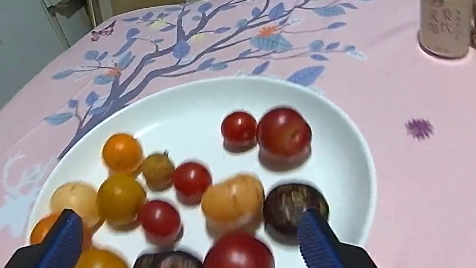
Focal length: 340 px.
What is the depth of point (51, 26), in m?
1.474
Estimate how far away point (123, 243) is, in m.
0.242
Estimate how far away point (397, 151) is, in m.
0.236
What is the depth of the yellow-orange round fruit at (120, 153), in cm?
29.8
